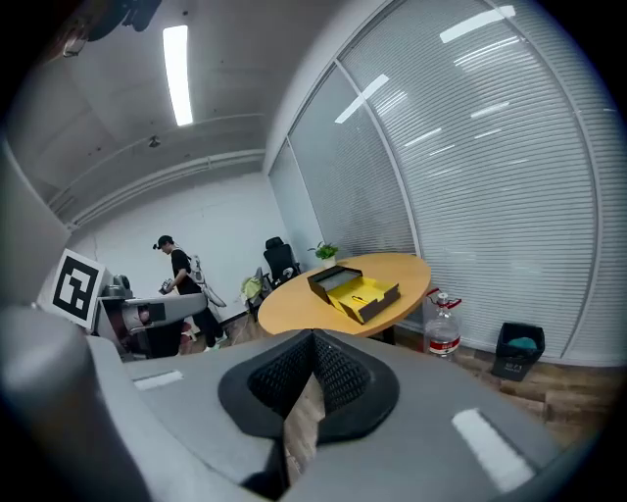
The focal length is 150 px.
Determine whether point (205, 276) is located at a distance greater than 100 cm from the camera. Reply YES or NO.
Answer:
YES.
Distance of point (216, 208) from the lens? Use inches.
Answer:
About 92.5 in.
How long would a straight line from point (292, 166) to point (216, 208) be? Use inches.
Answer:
About 63.9 in.
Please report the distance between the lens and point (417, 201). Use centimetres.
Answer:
About 79.4 cm.
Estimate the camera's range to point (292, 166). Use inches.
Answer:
About 71.4 in.
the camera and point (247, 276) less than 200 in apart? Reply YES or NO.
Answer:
YES.
